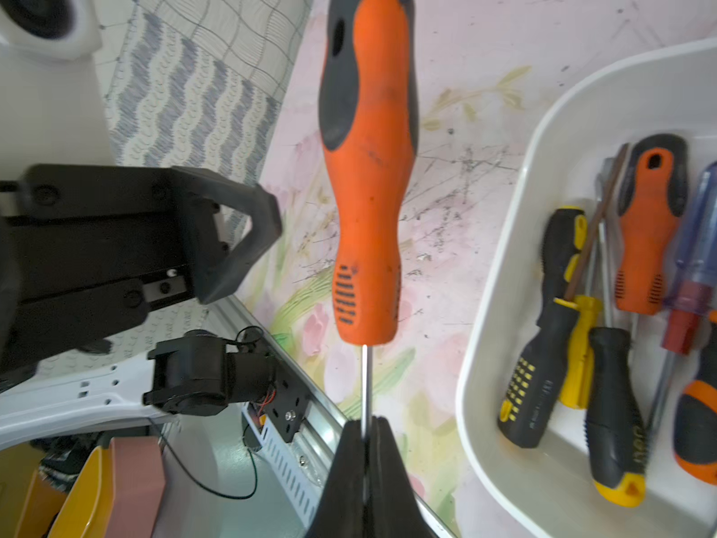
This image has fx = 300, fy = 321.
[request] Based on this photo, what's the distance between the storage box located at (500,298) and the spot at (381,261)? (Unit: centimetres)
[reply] 15.7 centimeters
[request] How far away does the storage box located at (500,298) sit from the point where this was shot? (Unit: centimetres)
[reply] 20.2 centimeters
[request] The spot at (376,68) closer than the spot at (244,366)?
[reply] yes
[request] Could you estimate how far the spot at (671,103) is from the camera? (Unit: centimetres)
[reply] 17.6 centimeters
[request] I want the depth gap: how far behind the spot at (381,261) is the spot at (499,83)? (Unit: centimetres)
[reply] 21.5 centimeters
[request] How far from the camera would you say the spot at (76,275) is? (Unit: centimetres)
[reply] 12.9 centimeters
